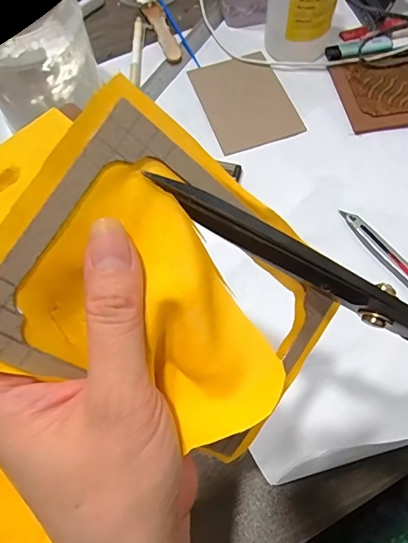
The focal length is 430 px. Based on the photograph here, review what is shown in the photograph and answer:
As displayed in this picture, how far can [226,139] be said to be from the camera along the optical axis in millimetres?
476

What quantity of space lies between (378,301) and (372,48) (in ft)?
1.489

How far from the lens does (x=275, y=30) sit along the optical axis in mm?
514

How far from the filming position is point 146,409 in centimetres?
14.4

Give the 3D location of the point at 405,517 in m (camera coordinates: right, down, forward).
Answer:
(0.155, 0.189, 0.323)

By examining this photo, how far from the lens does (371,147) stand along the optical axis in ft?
1.502

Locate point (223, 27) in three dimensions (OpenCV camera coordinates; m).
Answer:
(0.025, -0.318, 0.558)

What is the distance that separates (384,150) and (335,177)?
0.221 ft

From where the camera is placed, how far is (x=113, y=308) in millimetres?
146

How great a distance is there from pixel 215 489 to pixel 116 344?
0.243 metres

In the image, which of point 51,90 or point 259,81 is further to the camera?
point 259,81

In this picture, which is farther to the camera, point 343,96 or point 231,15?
point 231,15

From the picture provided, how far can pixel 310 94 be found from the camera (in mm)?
493

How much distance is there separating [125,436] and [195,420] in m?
0.034

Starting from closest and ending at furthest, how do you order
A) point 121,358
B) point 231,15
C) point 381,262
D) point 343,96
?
point 121,358 < point 381,262 < point 343,96 < point 231,15

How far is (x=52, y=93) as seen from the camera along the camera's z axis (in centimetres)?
42.1

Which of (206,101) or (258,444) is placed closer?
(258,444)

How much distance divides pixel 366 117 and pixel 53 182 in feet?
1.399

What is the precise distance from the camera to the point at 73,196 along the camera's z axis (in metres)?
0.149

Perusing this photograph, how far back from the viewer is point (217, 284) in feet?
0.547

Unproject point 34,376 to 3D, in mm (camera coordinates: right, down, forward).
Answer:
(-60, 37, 154)

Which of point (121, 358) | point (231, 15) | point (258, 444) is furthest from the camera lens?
point (231, 15)
